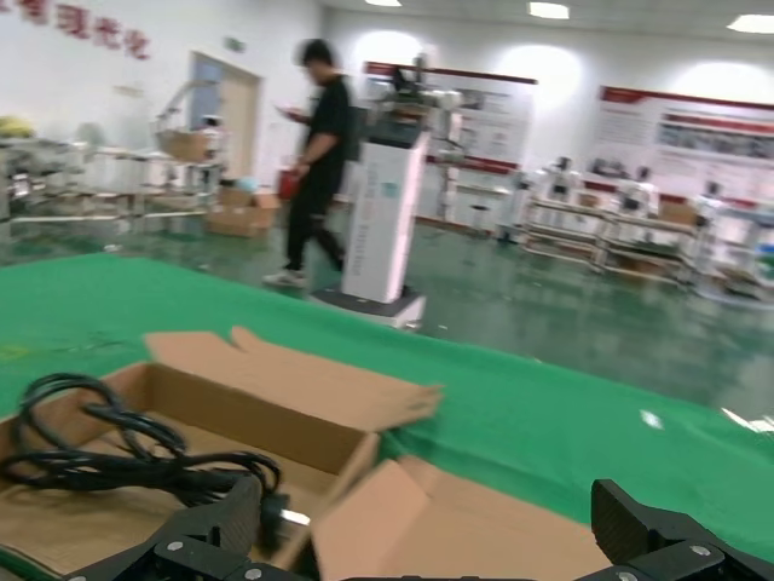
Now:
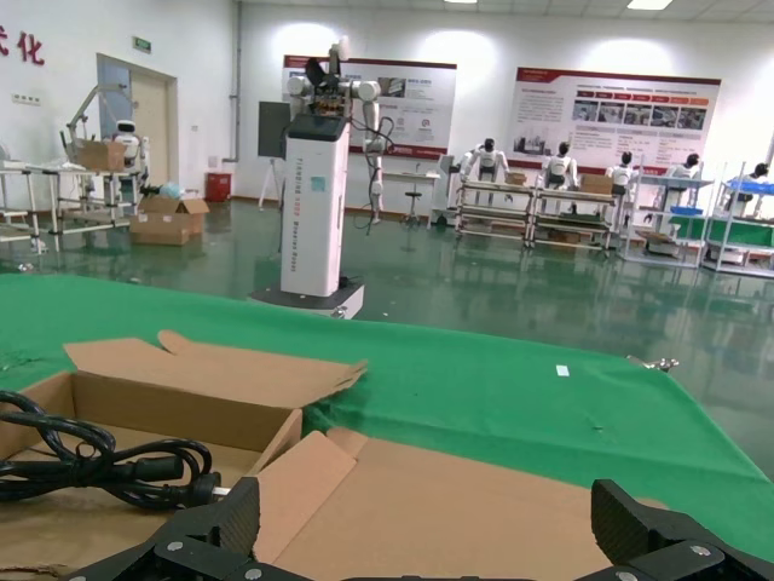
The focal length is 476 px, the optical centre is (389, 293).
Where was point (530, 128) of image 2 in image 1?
[609, 150]
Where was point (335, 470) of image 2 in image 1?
[409, 506]
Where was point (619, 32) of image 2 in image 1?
[720, 54]
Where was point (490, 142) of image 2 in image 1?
[565, 161]
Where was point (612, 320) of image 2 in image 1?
[683, 360]
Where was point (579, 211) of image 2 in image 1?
[656, 240]
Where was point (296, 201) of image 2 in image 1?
[366, 205]
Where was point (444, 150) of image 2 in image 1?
[515, 165]
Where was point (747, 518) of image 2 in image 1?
out of view
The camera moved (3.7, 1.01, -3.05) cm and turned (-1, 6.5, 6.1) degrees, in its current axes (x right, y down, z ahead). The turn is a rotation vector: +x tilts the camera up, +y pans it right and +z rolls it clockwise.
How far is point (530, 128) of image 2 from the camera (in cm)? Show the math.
Match in image 1: (609, 150)
Lens distortion: small
Corrected for the turn = (609, 150) rotated by (1, -6.5, -6.1) degrees = (532, 128)
Shift in x = 532 − 530 = 2 px, too small to triangulate
Depth ≈ 625.9 cm
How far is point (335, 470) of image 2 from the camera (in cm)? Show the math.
Match in image 1: (409, 506)
Lens distortion: small
Corrected for the turn = (409, 506) rotated by (1, -6.5, -6.1) degrees = (377, 495)
Shift in x = 377 − 335 = 42 px
Pixels from centre = 377 − 389 = -12 px
Depth = (focal length × move right − pixels from centre × move ahead) / shift = (476 × 3.7 − (-12) × (-3.05)) / 42 = (1761.2 − 36.6) / 42 = 1724.6 / 42 = 41.1 cm
